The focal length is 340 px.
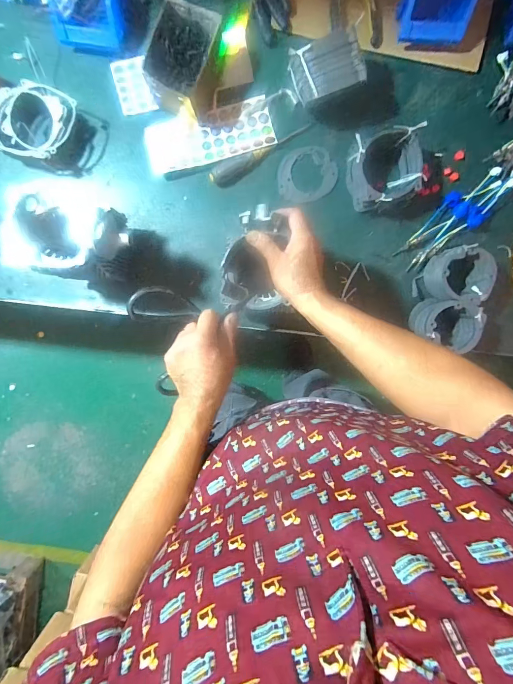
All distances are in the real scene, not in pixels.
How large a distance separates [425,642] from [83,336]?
153.0 cm

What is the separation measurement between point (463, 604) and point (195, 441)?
0.317m

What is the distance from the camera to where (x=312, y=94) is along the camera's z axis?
575 millimetres

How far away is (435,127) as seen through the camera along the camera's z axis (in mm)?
654

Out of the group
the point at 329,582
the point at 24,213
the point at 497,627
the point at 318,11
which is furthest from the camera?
the point at 318,11

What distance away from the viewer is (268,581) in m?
0.199

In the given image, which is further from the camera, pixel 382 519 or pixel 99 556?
pixel 99 556

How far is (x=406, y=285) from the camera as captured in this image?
0.683m

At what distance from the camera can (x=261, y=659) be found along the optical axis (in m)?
0.166

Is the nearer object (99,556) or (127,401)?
(99,556)

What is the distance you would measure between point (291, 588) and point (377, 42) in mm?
869

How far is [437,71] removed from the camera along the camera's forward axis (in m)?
0.654

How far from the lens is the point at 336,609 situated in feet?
0.564

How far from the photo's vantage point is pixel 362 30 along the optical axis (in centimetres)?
62.8

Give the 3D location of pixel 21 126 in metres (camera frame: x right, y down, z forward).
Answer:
(-0.441, -0.405, 0.633)

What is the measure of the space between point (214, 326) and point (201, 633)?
1.080 feet

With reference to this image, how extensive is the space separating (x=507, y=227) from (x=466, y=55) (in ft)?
1.093

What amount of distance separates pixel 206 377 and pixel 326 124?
1.859ft

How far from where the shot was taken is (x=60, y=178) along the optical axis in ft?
2.210

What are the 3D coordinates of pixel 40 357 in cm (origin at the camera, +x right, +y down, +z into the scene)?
(-93.3, 6.5, 145.3)

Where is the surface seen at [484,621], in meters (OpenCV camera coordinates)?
(0.097, 0.119, 0.143)

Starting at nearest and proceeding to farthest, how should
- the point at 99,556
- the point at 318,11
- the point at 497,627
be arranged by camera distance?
the point at 497,627 < the point at 99,556 < the point at 318,11

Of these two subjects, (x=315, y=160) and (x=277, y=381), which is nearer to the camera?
(x=315, y=160)
